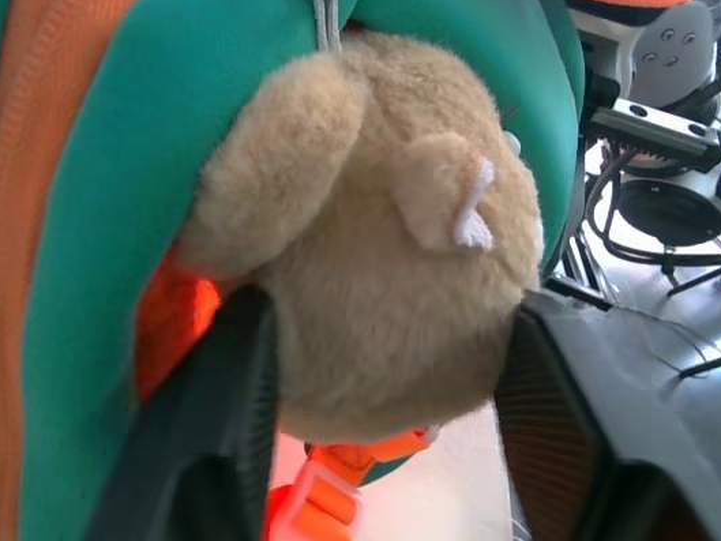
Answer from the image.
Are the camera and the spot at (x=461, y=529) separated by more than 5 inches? yes
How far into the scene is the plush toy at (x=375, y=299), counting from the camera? It's about 3.4 inches away.
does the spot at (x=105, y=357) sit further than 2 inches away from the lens yes
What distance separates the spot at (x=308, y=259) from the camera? Somewhere near 3.4 inches.
